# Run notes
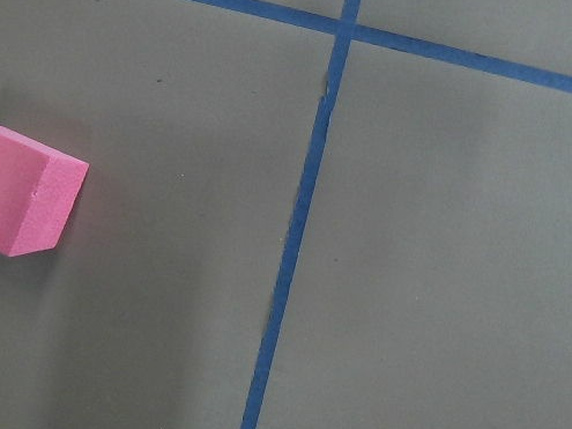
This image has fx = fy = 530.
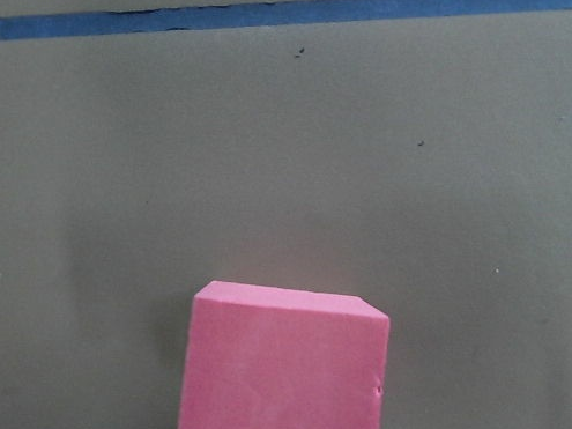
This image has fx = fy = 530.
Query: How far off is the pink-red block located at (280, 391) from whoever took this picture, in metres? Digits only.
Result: 0.166
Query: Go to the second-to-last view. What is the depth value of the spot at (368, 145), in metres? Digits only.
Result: 0.347
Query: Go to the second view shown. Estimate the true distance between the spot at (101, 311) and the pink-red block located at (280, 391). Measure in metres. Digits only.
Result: 0.096
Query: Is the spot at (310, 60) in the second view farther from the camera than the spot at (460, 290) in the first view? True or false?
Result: False
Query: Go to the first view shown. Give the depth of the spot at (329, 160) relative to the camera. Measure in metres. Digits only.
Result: 0.347
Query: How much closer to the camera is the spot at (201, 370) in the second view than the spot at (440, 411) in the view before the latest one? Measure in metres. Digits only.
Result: 0.186
